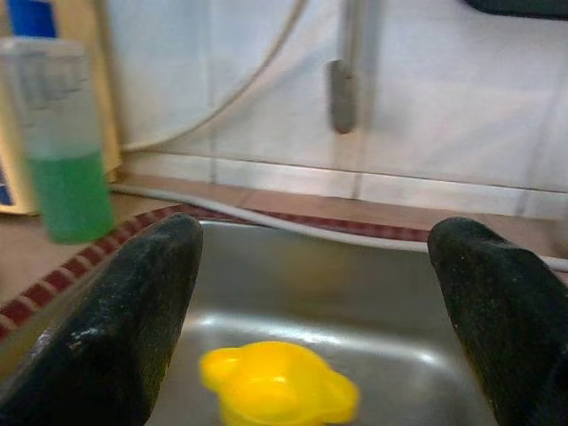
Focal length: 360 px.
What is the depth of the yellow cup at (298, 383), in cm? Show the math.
Actual size ≈ 13.7 cm
Edge pixels: (202, 383), (354, 383)
Size in pixels = 354 - 202 = 152 px
Depth = focal length * actual size / size in pixels = 360 * 13.7 / 152 = 32.4 cm
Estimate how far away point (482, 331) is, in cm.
7.5
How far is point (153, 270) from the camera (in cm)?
6.9
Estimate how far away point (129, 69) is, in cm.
43.9
